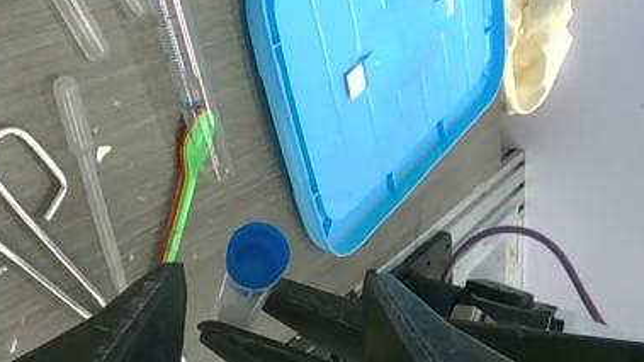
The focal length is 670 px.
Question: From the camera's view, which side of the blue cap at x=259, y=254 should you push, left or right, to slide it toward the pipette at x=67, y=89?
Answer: right

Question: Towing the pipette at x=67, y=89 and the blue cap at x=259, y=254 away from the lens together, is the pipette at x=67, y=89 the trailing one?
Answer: no

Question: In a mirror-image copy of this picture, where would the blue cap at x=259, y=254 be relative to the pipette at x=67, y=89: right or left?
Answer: left

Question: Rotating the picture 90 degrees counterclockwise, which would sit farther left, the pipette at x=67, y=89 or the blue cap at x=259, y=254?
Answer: the pipette

